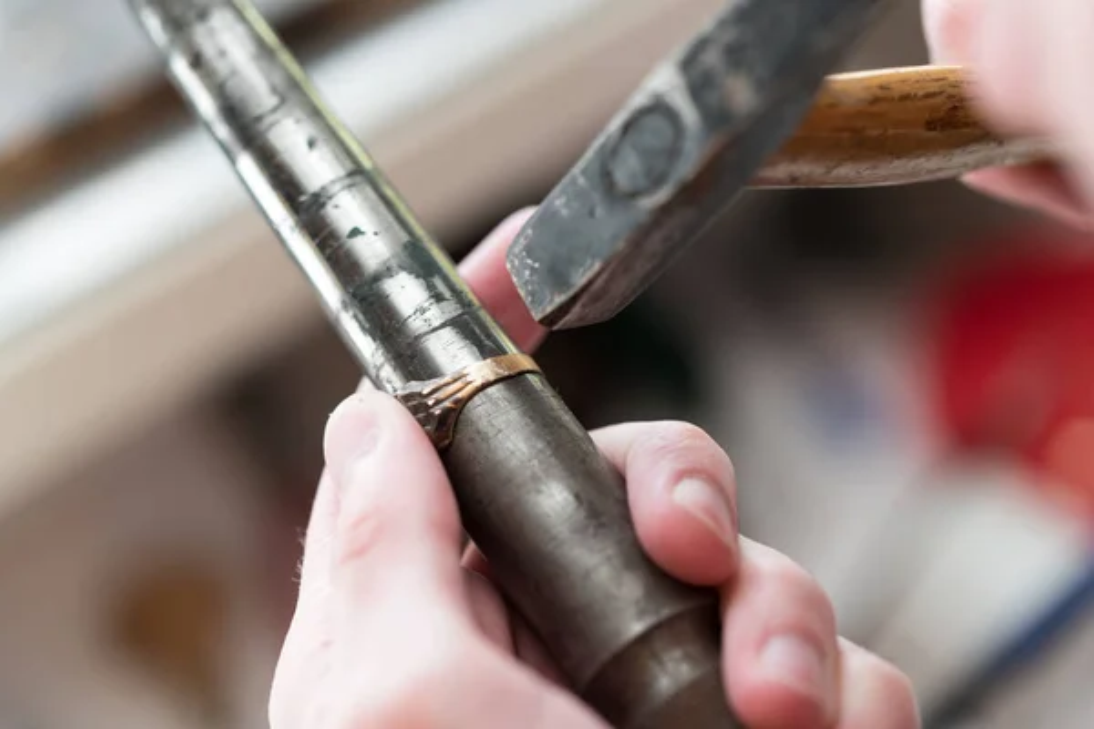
Seen from the camera, the wooden hammer handle located at [892, 135] lies at a depth of 30.7 centimetres.
The hammer located at [733, 154] sits 27.2 centimetres from the camera.
The length of the unfinished ring located at [458, 392] is about 2.3 centimetres.
